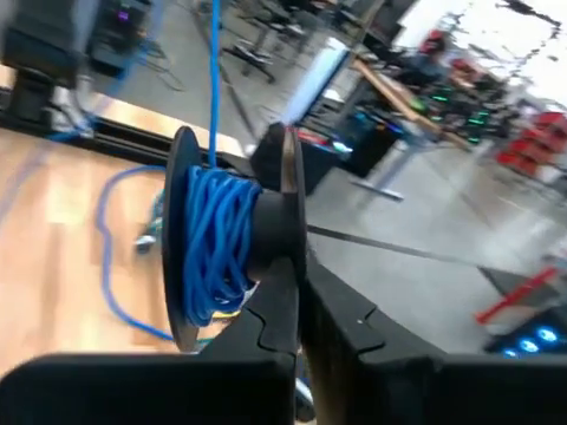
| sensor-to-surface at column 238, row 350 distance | 0.06 metres. |
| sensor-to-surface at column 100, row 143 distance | 0.56 metres. |
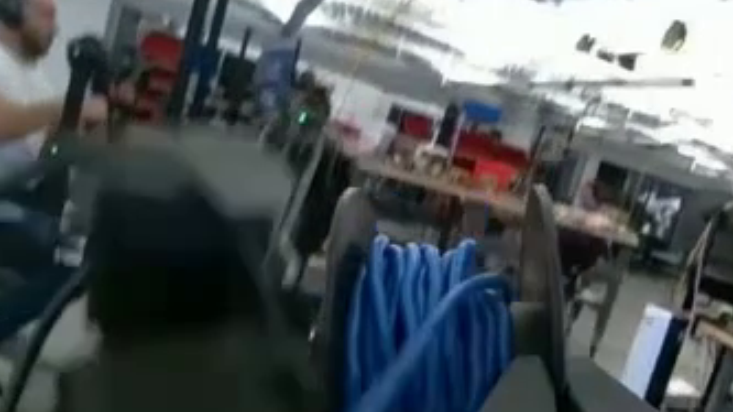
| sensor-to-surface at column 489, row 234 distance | 4.58 metres. |
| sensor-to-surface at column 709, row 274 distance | 3.35 metres. |
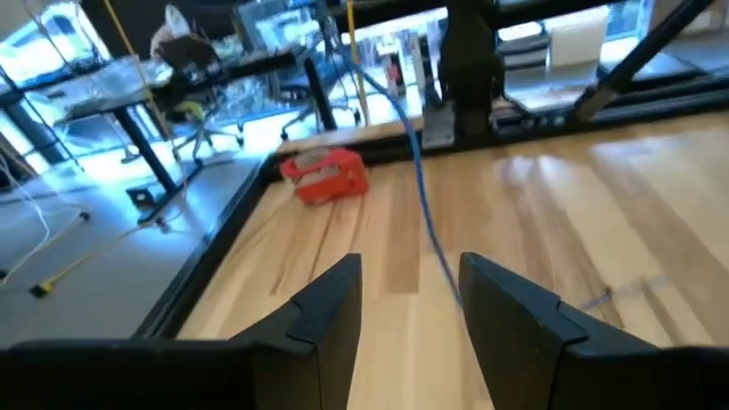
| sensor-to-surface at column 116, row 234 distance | 2.63 metres. |
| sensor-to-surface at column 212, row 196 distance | 2.76 metres. |
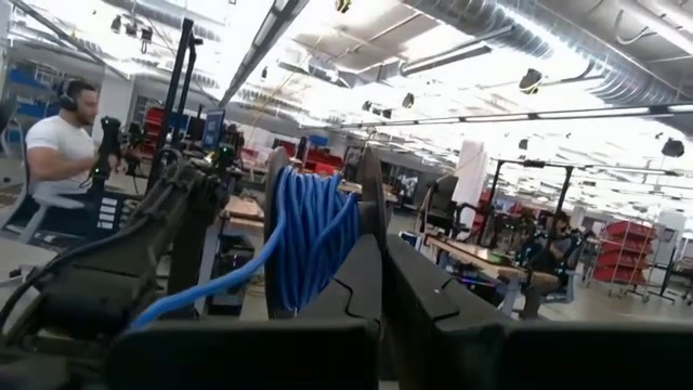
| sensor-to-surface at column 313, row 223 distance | 0.12 metres. |
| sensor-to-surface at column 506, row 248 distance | 3.33 metres. |
